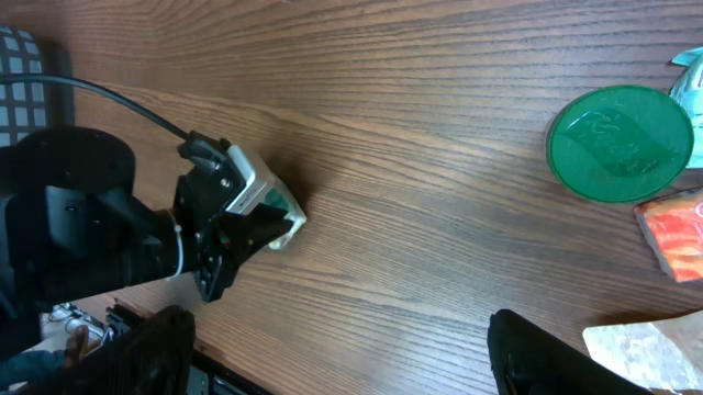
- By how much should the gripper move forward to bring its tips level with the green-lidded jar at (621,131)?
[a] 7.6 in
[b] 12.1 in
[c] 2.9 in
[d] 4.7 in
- d
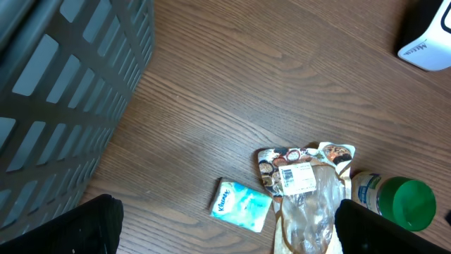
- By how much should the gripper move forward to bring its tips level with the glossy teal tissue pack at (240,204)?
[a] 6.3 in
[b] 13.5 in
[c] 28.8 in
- a
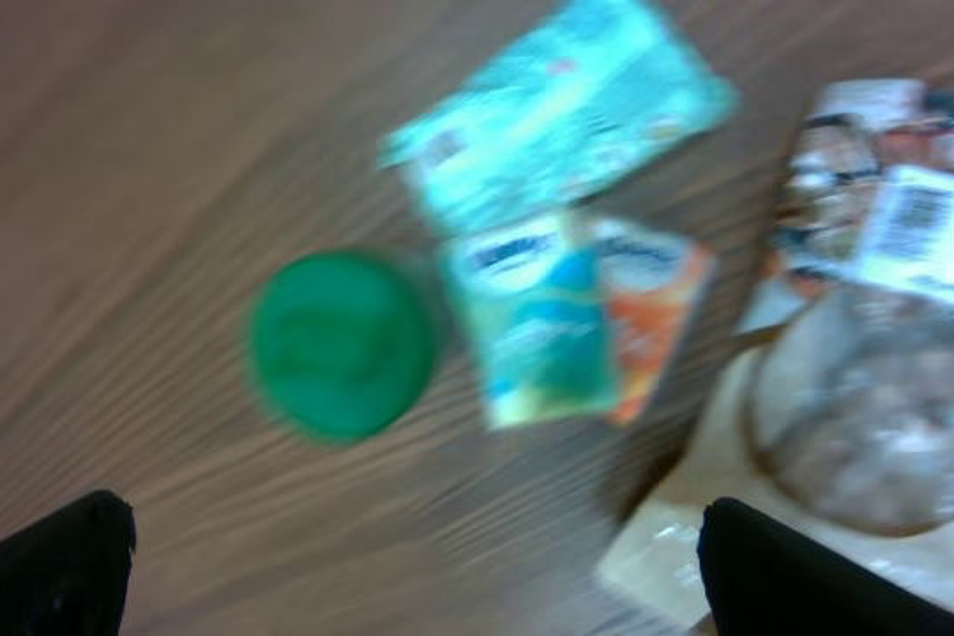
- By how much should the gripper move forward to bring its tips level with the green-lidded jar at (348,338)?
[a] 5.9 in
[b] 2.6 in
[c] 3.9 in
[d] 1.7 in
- c
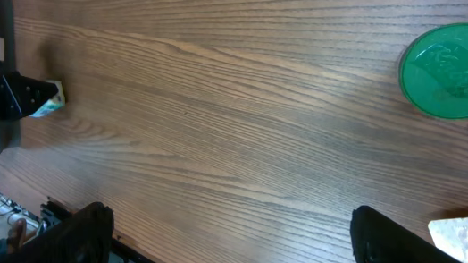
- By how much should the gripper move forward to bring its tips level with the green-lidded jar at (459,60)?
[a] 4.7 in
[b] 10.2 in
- a
